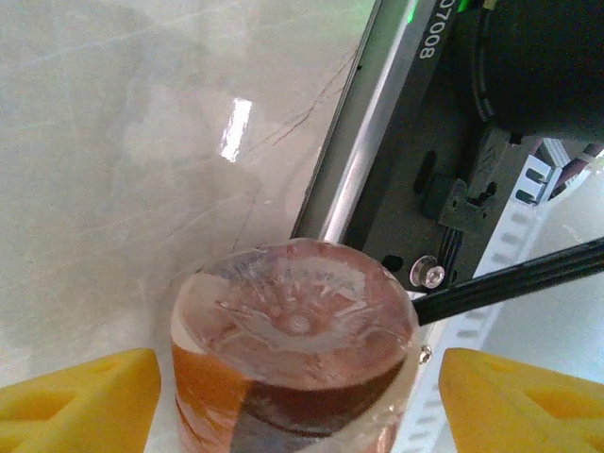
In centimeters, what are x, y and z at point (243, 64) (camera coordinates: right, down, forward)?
(-1.4, -4.4, 9.9)

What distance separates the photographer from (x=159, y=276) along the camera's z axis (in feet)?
0.350

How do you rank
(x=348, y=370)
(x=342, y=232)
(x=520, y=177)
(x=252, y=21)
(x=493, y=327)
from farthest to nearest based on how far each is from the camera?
(x=493, y=327), (x=520, y=177), (x=342, y=232), (x=252, y=21), (x=348, y=370)

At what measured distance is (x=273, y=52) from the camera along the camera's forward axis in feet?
0.333

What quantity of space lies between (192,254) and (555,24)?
0.119 m

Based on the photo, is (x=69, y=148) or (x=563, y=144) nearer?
(x=69, y=148)

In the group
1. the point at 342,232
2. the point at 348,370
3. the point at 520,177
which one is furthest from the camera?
the point at 520,177

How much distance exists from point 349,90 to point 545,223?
0.490ft

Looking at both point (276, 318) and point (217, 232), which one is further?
point (217, 232)

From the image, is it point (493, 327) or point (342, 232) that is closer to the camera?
point (342, 232)

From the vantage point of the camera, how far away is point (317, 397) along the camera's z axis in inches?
2.72

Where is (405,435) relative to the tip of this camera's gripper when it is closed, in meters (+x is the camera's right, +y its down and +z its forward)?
(0.058, 0.078, 0.107)

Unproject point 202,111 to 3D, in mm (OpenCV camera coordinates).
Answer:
(-25, -31, 98)

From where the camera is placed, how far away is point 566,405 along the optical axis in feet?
0.229

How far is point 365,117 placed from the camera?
12.4 cm

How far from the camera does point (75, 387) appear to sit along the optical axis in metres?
0.070

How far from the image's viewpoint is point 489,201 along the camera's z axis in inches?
5.81

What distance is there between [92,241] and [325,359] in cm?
6.6

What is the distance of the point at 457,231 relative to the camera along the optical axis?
14.7 cm

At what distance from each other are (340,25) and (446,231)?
86mm

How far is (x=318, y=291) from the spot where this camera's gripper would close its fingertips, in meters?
0.021

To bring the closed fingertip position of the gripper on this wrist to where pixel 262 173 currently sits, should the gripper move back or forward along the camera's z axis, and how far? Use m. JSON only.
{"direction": "forward", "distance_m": 0.019}

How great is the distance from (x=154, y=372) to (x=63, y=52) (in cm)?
7.6

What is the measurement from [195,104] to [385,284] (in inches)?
2.64

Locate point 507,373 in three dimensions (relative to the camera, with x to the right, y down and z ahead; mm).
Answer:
(43, 29, 74)

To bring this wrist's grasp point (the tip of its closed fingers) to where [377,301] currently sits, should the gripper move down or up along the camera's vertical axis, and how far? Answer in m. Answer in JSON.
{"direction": "up", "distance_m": 0.018}

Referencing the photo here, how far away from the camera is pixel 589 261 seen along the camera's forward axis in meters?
0.074
